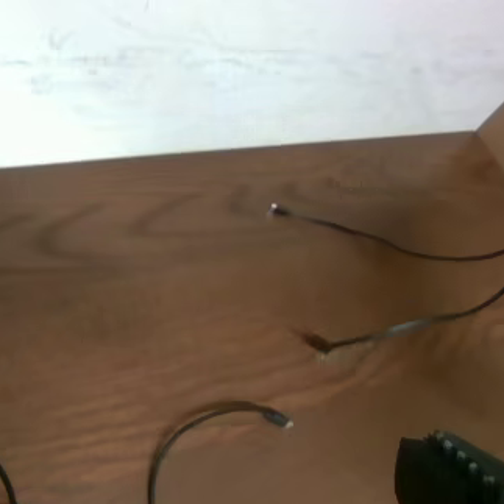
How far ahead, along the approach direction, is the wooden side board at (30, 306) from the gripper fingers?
36.3 centimeters
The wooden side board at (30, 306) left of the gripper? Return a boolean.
true
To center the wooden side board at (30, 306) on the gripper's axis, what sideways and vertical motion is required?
15.2 centimeters to the left / 16.8 centimeters down
